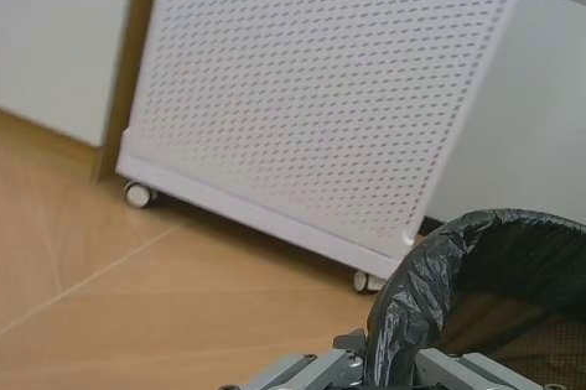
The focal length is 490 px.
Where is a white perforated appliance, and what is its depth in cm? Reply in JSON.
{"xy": [316, 61], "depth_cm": 78.7}
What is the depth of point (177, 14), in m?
0.80
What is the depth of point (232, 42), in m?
0.80
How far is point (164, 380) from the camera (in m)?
0.56
